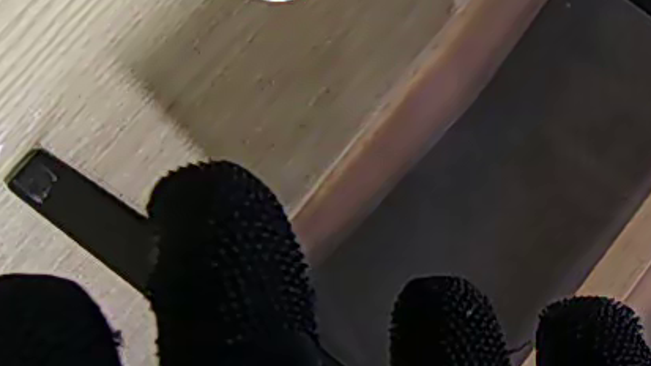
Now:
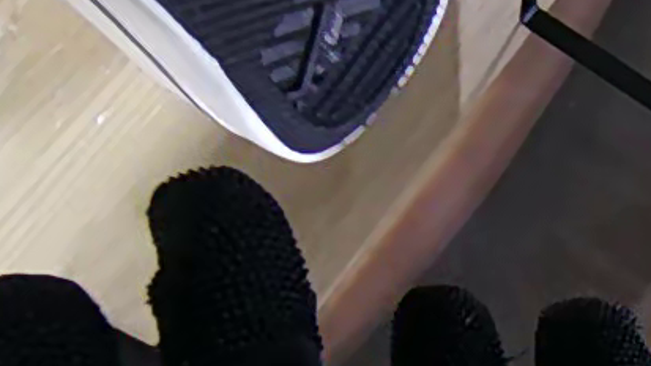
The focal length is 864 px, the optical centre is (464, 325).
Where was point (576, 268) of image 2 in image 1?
[563, 170]
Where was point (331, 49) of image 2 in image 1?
out of view
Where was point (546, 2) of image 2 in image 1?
out of view
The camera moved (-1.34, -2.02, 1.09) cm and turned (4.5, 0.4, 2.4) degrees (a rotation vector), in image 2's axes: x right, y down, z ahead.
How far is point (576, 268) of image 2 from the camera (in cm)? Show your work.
Same point in image 1: (563, 170)
Lens distortion: small
Without the rotation = (563, 170) rotated by (-4.5, -0.4, -2.4) degrees = (551, 235)
Shift in y = 235 - 268 = -33 px
Pixels from centre = 235 - 325 = -90 px
Depth = (focal length * move down - pixels from centre * move ahead) / shift = (864 * (-2.02) - (-90) * 1.09) / (-33) = (-1745.28 - (-98.1)) / (-33) = -1647.18 / (-33) = 49.9 cm
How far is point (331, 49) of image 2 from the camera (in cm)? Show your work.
Same point in image 1: out of view, so can't triangulate
Depth ~ 16.7 cm
